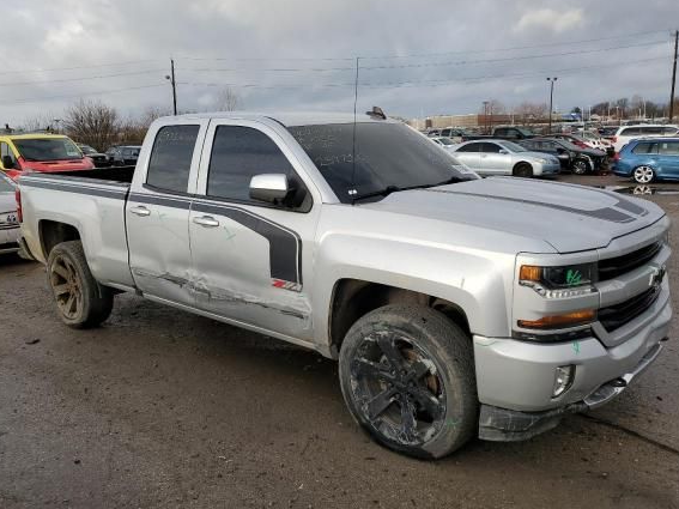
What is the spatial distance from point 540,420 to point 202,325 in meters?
3.69

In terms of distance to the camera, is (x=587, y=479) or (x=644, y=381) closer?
(x=587, y=479)

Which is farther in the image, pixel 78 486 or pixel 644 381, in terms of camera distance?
pixel 644 381

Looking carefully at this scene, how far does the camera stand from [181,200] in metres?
4.40

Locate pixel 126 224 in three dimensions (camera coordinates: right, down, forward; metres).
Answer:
(-1.69, -0.24, 4.83)

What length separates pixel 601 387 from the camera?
10.1 feet

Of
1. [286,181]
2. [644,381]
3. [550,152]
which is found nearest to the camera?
[286,181]

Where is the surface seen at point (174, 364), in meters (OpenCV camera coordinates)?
(-1.33, 0.88, 4.88)

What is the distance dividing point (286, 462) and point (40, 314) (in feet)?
13.8

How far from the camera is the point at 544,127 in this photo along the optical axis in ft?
234

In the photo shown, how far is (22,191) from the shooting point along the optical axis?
597cm

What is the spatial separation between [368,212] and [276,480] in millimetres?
1528

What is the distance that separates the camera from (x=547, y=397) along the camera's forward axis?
2855mm

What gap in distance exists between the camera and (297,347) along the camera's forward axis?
5212 millimetres

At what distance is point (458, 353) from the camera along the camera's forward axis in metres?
3.07

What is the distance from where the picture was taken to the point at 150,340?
548 centimetres

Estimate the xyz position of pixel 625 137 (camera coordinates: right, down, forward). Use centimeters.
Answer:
(1360, -558, 2930)

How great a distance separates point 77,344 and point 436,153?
11.6 ft

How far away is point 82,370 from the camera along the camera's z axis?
4.81 m

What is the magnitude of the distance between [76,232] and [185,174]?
2062 mm

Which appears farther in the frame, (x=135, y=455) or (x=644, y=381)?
(x=644, y=381)

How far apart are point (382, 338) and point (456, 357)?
0.44 metres

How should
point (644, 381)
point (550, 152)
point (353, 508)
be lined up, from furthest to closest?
point (550, 152), point (644, 381), point (353, 508)
